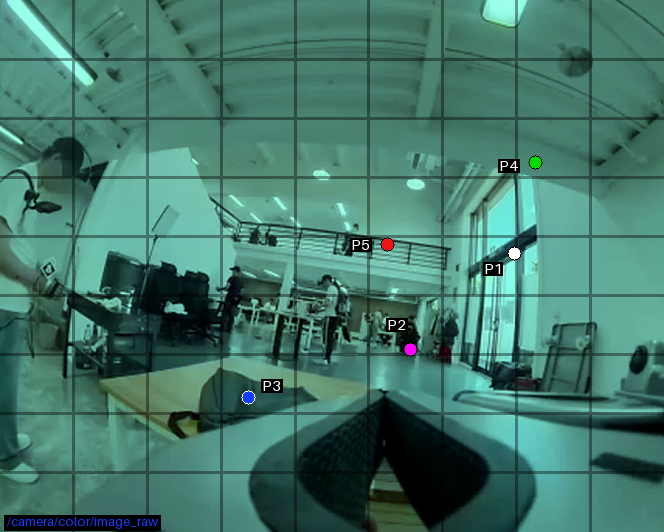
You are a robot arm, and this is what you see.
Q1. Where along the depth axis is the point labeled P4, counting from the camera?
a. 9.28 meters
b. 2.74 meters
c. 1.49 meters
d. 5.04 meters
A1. c.

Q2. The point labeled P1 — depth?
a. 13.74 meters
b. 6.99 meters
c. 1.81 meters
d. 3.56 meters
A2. d.

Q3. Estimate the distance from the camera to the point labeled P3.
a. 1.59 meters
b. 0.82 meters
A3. b.

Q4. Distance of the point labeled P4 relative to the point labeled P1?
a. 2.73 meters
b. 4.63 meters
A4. a.

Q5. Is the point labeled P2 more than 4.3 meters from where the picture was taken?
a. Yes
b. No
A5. a.

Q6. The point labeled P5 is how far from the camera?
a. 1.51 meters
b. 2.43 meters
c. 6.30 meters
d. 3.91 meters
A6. c.

